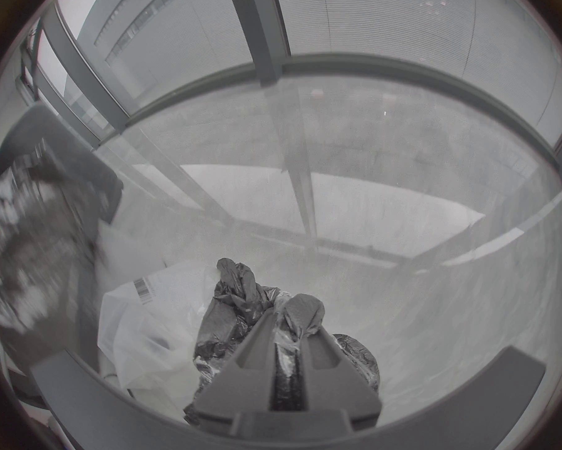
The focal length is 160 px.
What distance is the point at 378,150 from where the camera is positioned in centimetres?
22.9

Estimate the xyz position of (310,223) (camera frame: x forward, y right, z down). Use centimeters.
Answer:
(22.0, 4.1, -0.3)

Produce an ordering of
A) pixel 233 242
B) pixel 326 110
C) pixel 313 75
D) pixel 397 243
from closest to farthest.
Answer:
pixel 397 243
pixel 233 242
pixel 326 110
pixel 313 75

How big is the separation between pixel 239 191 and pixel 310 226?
0.13 metres

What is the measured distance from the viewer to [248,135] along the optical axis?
12.55 inches

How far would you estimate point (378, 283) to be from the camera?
0.17 m

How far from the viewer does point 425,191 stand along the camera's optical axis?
0.615 feet

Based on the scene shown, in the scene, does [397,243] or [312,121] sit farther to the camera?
[312,121]

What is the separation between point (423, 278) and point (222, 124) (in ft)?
1.73

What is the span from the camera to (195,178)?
30.9 cm

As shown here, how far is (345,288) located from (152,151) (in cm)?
70.9

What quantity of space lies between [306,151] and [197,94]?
77.1cm

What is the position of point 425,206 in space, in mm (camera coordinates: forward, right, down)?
(181, 210, -27)

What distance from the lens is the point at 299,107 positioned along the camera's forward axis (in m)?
0.32

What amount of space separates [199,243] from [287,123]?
0.953ft

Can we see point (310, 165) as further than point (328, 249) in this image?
Yes

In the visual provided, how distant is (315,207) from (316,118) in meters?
0.21

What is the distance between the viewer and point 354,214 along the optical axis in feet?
0.69

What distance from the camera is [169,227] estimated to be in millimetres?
275

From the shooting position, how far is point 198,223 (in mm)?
260

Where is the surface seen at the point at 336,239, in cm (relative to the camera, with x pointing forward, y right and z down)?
(20.2, 7.2, 1.9)

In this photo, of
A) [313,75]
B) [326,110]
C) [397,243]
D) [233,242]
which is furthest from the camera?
[313,75]
